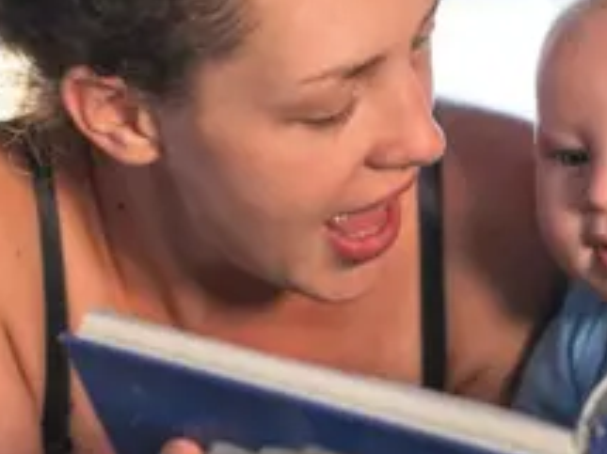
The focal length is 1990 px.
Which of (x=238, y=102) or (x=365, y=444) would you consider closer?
(x=365, y=444)

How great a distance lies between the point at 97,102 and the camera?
1.09 meters

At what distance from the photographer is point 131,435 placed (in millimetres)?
855

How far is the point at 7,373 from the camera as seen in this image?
3.76 ft

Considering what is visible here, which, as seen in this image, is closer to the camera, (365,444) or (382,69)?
(365,444)

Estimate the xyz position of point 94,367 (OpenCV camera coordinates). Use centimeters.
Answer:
(-8, 6, 81)

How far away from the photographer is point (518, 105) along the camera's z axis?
234cm

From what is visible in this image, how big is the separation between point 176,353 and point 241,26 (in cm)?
27

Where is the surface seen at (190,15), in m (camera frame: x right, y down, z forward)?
(-0.06, -0.11, 1.00)

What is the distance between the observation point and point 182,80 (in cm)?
103

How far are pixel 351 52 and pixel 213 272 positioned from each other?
0.27 m

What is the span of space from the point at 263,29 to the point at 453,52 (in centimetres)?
144

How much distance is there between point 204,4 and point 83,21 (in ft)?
0.26

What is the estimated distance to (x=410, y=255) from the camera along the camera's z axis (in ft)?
3.93

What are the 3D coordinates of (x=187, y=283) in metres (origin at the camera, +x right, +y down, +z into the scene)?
(-0.07, 0.03, 1.21)

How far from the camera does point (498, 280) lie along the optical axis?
1.20 metres

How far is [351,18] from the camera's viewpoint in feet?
3.21

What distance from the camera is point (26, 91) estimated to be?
3.81 ft

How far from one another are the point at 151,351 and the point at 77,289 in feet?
1.37

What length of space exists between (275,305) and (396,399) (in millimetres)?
503
